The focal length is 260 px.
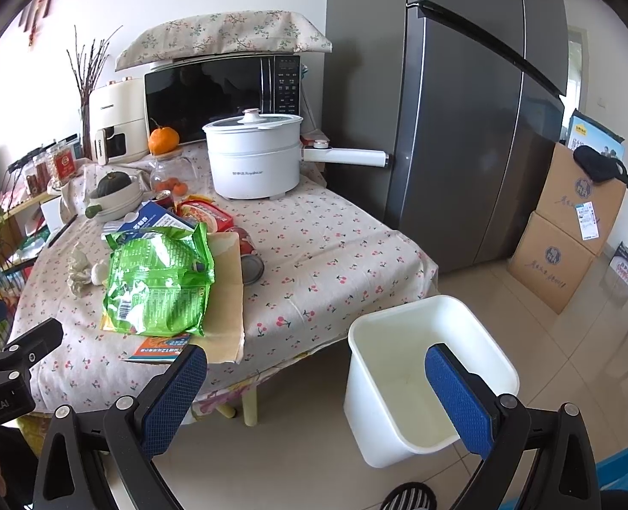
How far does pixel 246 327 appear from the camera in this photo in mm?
299

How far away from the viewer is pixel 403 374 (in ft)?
1.618

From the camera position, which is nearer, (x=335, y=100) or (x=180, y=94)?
(x=180, y=94)

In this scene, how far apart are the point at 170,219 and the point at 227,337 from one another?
21.4 centimetres

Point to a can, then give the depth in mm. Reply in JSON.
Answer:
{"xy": [251, 266], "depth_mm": 352}

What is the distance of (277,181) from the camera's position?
22.36 inches

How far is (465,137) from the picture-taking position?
21.41 inches

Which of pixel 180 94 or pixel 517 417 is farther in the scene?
pixel 180 94

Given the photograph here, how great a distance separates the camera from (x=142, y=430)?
0.169ft

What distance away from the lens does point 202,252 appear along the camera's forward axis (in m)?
0.305

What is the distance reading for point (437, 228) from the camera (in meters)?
0.690

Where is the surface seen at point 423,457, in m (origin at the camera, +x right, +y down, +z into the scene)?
(0.227, 0.415, 0.389)

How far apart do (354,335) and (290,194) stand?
0.383 m

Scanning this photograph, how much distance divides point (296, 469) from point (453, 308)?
0.427 meters

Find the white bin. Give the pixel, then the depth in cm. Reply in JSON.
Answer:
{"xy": [391, 366], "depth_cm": 48.0}

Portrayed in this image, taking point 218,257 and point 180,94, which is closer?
point 218,257

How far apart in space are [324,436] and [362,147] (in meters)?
0.766

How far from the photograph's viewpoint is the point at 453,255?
0.787 m

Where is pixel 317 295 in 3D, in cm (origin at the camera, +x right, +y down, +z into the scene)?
(0.4, 5.4, 34.1)
